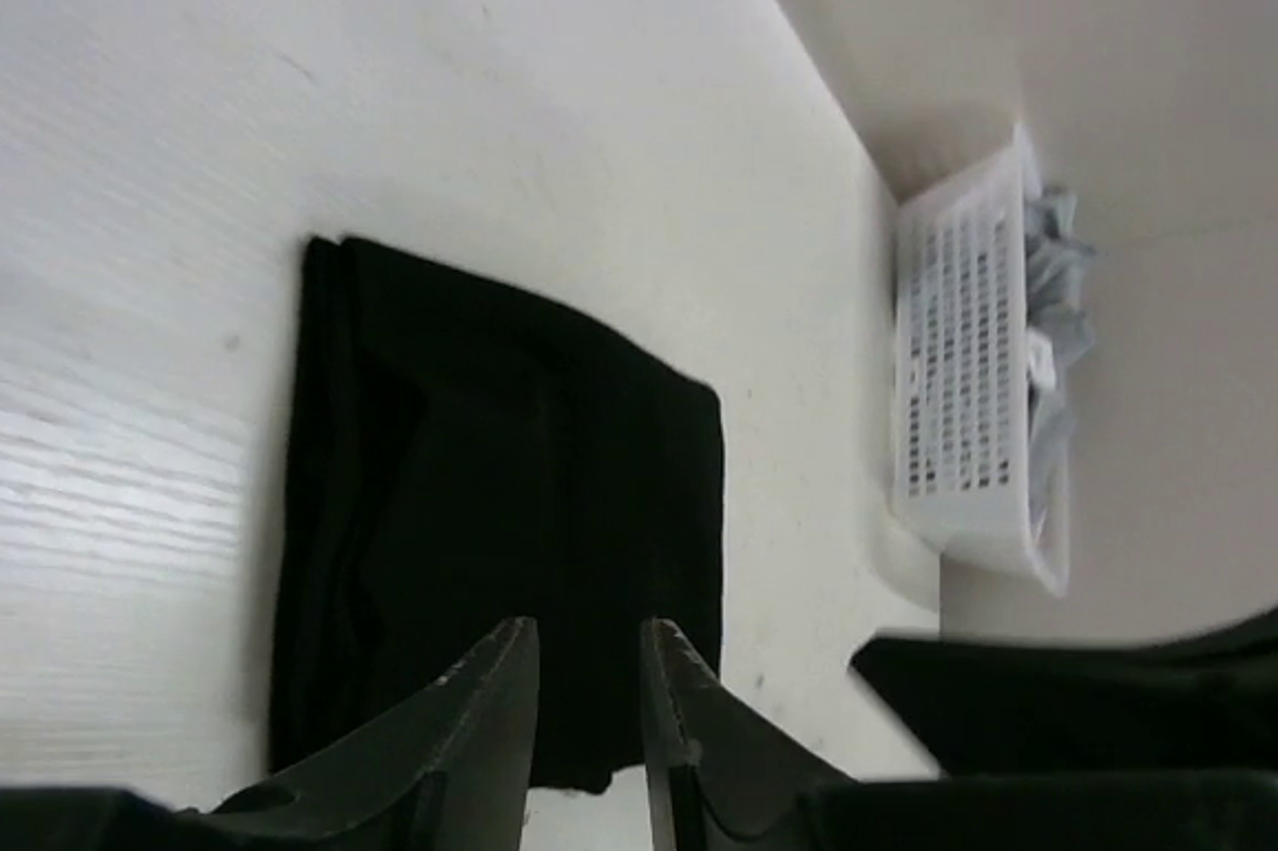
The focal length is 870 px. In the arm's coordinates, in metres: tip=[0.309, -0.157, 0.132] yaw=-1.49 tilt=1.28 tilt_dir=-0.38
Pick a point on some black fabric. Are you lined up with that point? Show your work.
Black fabric: at (498, 463)
Spot straight below the gripper: (200, 649)
Gap right in the image ~ 0.087 m
Gap up in the image ~ 0.063 m
Image right, in the arm's axes = (cos(yaw), sin(yaw)) = (cos(-1.49), sin(-1.49)) = (0.081, -0.997)
Image up, in the arm's axes = (-sin(yaw), cos(yaw)) = (0.997, 0.081)
Move = gap right * image right + gap up * image up = 0.087 * (0.081, -0.997) + 0.063 * (0.997, 0.081) = (0.070, -0.082) m
Target = tip + move = (0.309, -0.157) + (0.070, -0.082) = (0.379, -0.239) m
Distance to move = sqrt(0.070**2 + (-0.082)**2) = 0.108 m
Lined up (within 0.02 m)? 0.108 >= 0.02, so no
